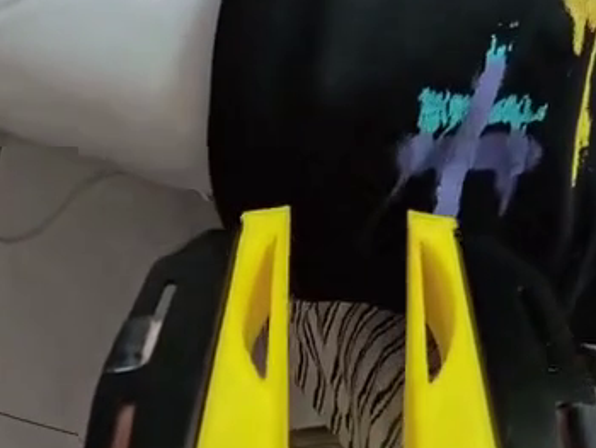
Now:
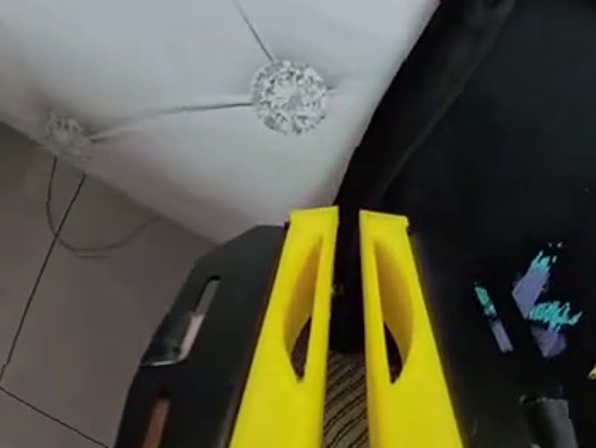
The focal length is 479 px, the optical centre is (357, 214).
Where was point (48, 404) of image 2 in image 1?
[12, 407]
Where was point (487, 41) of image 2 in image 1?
out of view
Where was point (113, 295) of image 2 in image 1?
[51, 278]
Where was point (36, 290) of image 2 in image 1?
out of view
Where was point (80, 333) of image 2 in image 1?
[27, 325]
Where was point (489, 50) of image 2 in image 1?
out of view
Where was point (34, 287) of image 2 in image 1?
out of view
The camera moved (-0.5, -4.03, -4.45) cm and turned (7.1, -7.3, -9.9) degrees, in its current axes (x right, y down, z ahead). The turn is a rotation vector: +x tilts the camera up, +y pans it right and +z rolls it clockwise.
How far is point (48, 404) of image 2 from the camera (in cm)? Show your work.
Same point in image 1: (12, 407)
Lens distortion: too large to triangulate
Depth by eye ≈ 106.5 cm
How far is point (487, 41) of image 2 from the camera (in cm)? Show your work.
Same point in image 1: out of view, so can't triangulate
Depth by eye ≈ 26.6 cm
